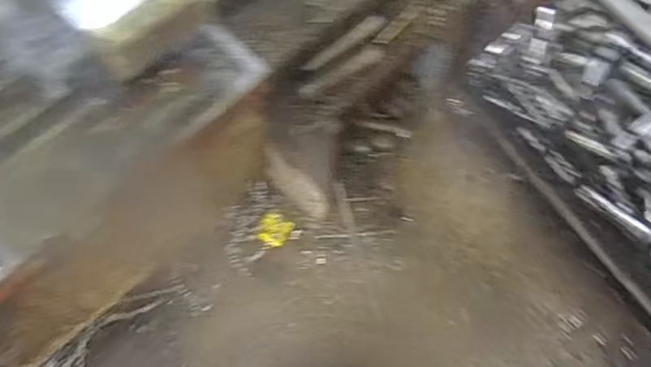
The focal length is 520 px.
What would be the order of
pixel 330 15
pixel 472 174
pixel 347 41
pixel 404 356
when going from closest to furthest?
1. pixel 330 15
2. pixel 347 41
3. pixel 404 356
4. pixel 472 174

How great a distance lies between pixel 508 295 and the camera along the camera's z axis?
1411 millimetres

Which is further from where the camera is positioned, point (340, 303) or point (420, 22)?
point (340, 303)

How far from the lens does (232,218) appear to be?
1.47 m

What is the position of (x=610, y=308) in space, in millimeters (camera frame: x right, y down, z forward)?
(738, 323, 1359)

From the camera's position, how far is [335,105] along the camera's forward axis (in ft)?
3.49

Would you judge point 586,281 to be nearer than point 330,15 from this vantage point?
No

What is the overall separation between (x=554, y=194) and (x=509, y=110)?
0.25 m

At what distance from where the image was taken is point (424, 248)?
4.579ft

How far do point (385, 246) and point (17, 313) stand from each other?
95.7cm

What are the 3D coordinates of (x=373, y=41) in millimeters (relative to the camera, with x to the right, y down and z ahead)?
(98, -290, 1066)

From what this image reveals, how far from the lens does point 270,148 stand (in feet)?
4.70

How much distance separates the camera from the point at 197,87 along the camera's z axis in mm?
633

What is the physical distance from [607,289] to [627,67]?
1.857ft

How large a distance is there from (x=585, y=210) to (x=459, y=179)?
0.35 meters

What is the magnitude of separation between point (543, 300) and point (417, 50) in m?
0.78

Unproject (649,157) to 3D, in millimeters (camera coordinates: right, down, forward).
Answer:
(795, -63, 1283)

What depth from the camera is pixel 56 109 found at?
56.0cm

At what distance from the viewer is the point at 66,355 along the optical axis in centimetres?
130.5

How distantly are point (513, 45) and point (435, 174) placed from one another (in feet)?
1.43

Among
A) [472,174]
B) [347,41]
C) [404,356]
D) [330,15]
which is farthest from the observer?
[472,174]

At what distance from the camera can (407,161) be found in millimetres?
1637

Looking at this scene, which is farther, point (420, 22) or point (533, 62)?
point (533, 62)
